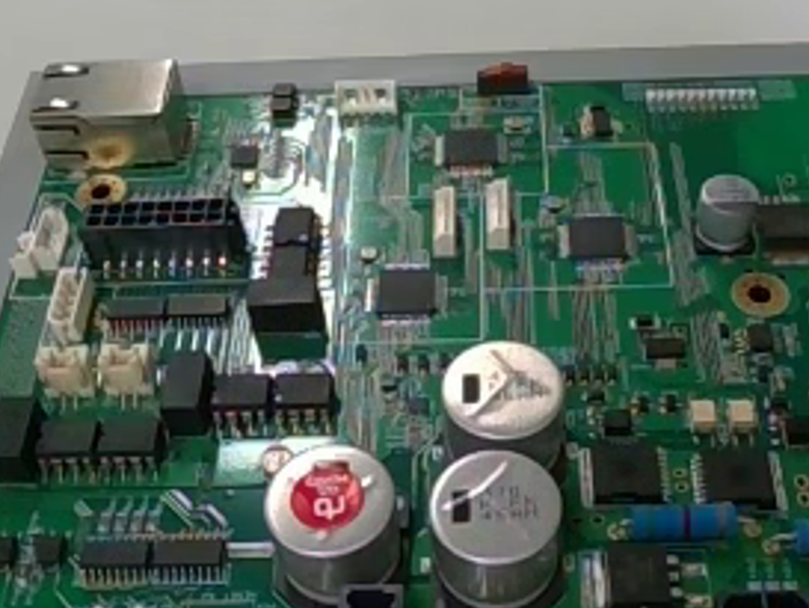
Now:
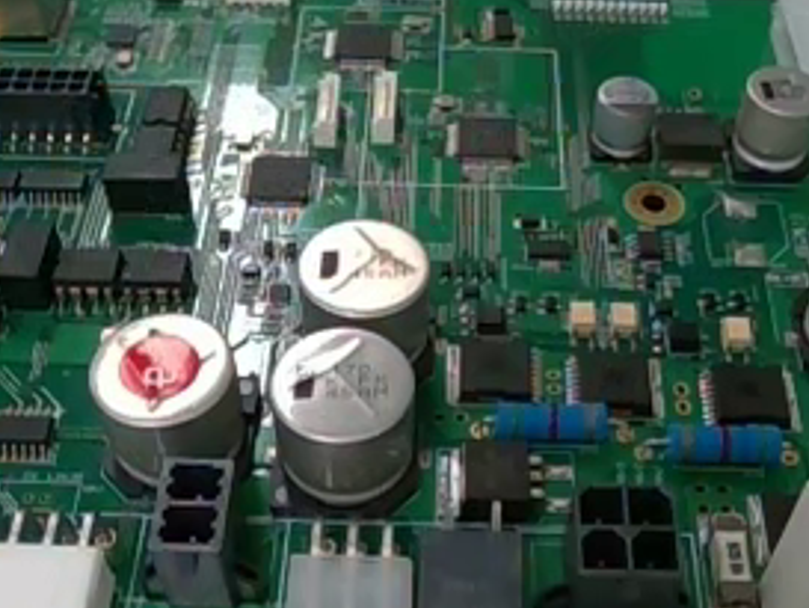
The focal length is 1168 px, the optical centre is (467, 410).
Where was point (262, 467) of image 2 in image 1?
[419, 578]
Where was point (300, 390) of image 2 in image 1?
[457, 514]
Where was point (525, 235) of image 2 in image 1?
[641, 334]
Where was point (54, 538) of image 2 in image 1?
out of view
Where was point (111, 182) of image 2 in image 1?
[254, 308]
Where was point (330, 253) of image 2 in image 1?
[470, 377]
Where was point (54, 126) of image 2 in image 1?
[193, 251]
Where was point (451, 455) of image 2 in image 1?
[593, 558]
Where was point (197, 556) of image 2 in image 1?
out of view
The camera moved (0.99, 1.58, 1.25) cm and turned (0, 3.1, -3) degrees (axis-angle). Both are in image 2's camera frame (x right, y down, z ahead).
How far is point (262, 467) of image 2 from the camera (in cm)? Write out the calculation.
Match in image 1: (419, 578)
Lens distortion: small
With the camera's turn undone = (419, 578) rotated by (0, -3.1, 3) degrees = (347, 574)
Shift in y = 574 - 467 = 107 px
Pixels from centre = 574 - 410 = 164 px
Depth = (focal length * move down - pixels from centre * move ahead) / shift = (1168 * 1.58 - 164 * 1.25) / 107 = (1845.44 - 205) / 107 = 1640.44 / 107 = 15.3 cm
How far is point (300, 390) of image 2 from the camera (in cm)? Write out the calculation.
Match in image 1: (457, 514)
Lens distortion: small
With the camera's turn undone = (457, 514) rotated by (0, -3.1, 3) degrees = (388, 512)
Shift in y = 512 - 390 = 122 px
Pixels from centre = 512 - 410 = 102 px
Depth = (focal length * move down - pixels from centre * move ahead) / shift = (1168 * 1.58 - 102 * 1.25) / 122 = (1845.44 - 127.5) / 122 = 1717.94 / 122 = 14.1 cm
